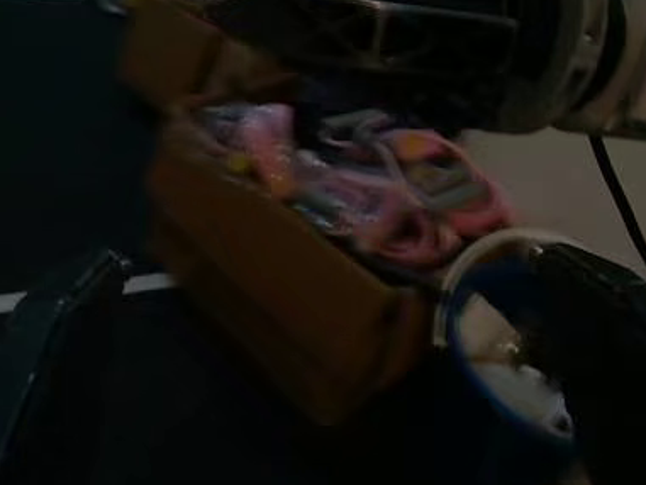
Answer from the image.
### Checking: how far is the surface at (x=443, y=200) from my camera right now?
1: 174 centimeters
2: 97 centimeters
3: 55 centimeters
2

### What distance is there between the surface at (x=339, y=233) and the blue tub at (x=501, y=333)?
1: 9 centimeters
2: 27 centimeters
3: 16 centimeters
2

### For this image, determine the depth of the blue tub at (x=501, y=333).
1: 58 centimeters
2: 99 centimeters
2

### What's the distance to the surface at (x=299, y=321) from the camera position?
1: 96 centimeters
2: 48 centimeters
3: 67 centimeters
1

